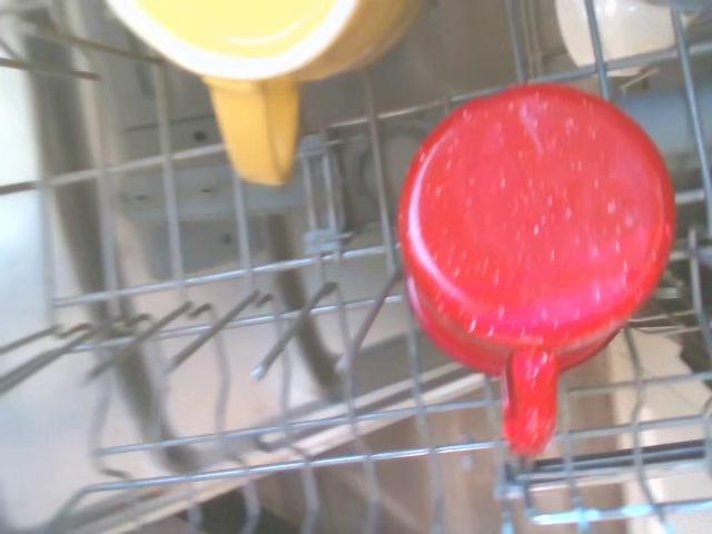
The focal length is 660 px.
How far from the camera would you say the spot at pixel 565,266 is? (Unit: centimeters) ~19.2 centimeters
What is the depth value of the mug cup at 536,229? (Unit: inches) ~7.7 inches
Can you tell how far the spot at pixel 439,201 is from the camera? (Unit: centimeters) ~20.2 centimeters
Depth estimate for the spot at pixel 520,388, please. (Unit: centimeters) ~19.9 centimeters
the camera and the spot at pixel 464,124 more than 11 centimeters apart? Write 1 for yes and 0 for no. 1
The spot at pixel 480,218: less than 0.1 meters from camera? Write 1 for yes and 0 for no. 0
